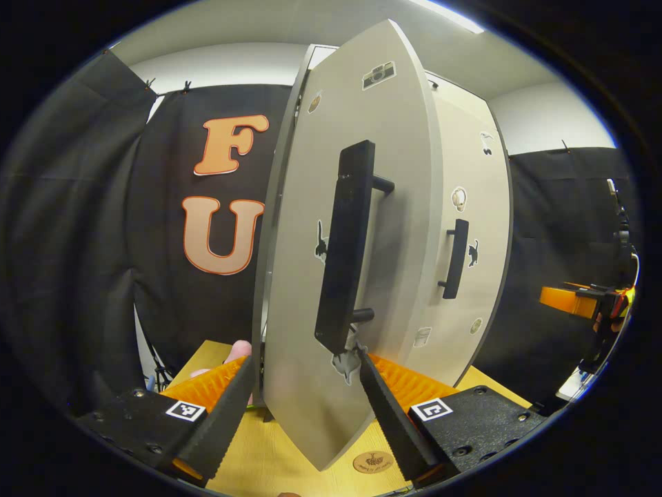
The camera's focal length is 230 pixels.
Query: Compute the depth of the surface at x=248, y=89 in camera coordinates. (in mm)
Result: 703
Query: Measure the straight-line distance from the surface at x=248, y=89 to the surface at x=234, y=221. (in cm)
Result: 72.0
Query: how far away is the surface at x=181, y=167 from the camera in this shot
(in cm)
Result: 66.6
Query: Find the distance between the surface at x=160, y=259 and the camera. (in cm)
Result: 67.7
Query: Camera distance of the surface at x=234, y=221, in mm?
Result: 731
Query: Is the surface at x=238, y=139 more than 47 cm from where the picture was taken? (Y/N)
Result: Y
